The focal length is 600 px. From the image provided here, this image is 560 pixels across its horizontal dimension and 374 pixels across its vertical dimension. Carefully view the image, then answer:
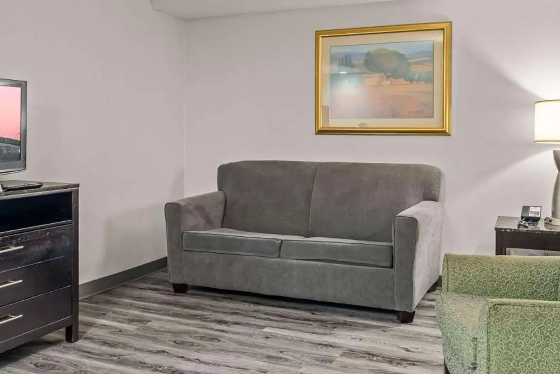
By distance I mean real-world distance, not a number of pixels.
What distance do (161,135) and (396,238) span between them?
228 cm

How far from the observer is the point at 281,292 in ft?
13.2

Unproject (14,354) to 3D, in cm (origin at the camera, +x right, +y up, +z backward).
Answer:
(-138, -86, -319)

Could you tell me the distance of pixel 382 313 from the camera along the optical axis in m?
3.89

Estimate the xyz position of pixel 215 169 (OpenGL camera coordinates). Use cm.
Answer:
(-56, 16, -523)

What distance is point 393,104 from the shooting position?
14.9 feet

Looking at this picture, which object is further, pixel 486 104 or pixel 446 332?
pixel 486 104

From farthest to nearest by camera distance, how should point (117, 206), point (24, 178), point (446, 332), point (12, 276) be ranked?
point (117, 206) > point (24, 178) > point (12, 276) > point (446, 332)

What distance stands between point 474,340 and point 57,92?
299 cm

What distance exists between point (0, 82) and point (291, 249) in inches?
79.0

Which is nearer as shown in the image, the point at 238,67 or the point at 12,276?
the point at 12,276

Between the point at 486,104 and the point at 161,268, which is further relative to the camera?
the point at 161,268

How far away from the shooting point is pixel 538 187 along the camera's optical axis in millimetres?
4175

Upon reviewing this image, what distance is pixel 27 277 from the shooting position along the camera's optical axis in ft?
10.1

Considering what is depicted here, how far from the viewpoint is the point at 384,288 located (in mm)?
3711

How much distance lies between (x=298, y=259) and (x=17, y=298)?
1709 millimetres

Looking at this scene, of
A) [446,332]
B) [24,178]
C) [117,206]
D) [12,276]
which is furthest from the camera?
[117,206]

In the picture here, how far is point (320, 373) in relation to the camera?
2960 millimetres

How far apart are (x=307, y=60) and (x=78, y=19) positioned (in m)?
1.79

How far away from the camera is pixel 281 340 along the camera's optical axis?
342cm

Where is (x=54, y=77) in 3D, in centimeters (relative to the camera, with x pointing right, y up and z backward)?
(-148, 71, -386)

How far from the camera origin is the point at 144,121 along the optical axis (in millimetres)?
4747

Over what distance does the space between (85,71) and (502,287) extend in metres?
3.01
